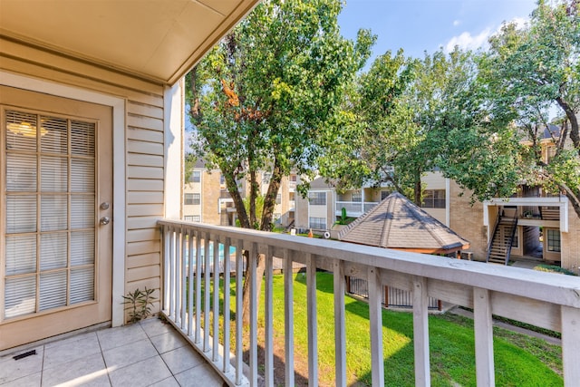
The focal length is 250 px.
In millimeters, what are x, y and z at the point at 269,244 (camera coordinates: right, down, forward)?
(-101, 251, 1250)

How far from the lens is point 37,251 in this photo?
195cm

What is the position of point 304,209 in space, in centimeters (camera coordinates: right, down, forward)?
(114, 132, 2044)

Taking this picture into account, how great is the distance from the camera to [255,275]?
4.47ft

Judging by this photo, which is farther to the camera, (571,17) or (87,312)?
(571,17)

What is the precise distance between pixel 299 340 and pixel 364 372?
108cm

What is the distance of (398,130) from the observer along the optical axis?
23.4ft

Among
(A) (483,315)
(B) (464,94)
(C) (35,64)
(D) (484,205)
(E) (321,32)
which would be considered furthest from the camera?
(D) (484,205)

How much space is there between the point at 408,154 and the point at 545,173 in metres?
3.49

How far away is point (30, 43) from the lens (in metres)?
1.92

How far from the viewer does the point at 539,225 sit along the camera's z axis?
1132 centimetres

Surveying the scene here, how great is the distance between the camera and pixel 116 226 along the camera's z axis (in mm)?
2270

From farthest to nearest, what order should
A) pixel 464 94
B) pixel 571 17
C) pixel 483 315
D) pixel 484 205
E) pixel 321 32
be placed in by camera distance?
1. pixel 484 205
2. pixel 464 94
3. pixel 571 17
4. pixel 321 32
5. pixel 483 315

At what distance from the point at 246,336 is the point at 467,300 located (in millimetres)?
3861

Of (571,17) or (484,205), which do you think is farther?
(484,205)

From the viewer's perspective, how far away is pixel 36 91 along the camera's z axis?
6.44 feet

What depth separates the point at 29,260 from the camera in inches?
75.7

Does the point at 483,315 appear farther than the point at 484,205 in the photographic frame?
No

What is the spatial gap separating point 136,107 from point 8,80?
83cm

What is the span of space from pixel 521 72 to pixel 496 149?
2013 millimetres

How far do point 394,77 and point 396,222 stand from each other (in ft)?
12.0

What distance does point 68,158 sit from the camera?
6.89 ft

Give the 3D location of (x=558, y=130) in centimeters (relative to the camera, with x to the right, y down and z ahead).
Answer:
(856, -202, 805)
